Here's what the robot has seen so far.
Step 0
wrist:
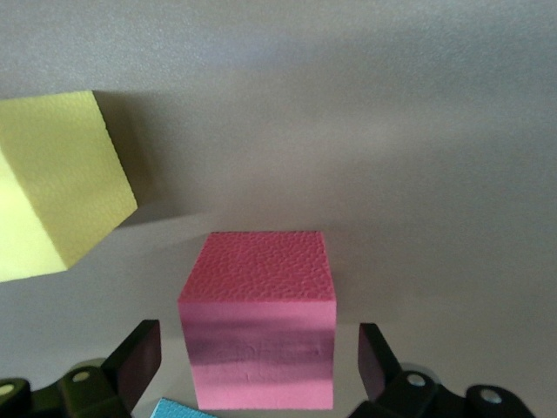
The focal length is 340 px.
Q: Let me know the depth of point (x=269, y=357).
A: Point (x=269, y=357) sits about 135 millimeters away.
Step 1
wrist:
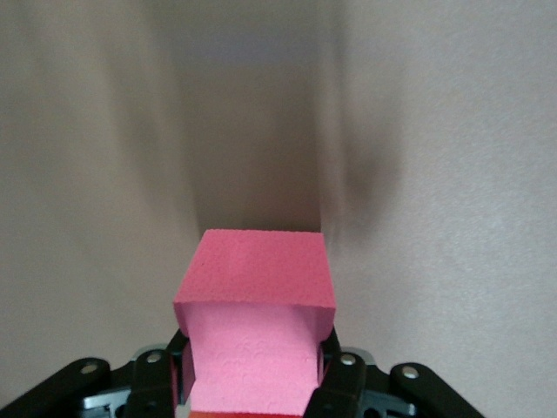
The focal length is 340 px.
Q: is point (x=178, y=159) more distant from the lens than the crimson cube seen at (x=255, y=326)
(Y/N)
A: Y
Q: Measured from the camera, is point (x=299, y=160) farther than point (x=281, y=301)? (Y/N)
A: Y
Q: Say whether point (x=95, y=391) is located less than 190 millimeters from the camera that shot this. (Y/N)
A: Y
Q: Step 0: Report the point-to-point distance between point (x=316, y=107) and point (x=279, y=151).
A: About 26 millimeters.
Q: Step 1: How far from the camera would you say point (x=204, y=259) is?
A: Estimated at 147 millimeters.
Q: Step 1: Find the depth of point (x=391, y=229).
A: I'd estimate 164 millimeters.
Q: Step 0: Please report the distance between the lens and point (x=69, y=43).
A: About 146 millimeters from the camera.
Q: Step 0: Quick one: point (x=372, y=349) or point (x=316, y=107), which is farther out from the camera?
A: The farther one is point (x=316, y=107).
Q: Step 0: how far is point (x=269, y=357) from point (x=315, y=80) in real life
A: About 119 millimeters apart.
